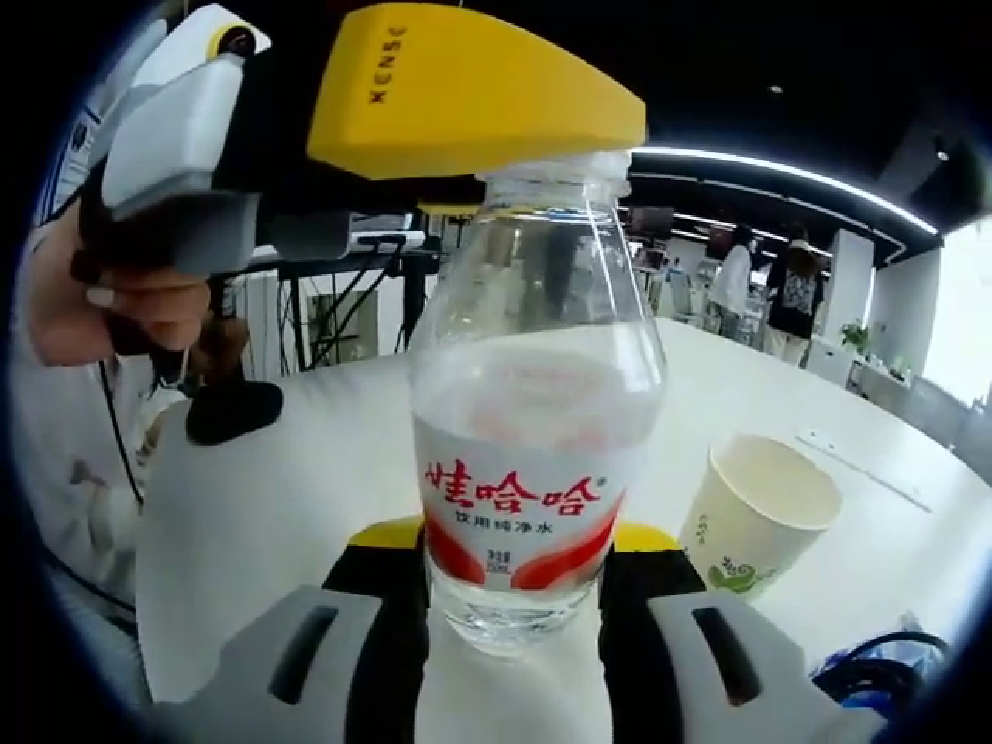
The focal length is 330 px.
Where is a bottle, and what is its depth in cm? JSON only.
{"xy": [538, 360], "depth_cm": 5.7}
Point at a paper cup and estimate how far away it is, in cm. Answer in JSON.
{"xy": [766, 502], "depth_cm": 11.2}
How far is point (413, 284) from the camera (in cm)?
47.0
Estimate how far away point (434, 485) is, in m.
0.068
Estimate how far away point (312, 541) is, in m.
0.134
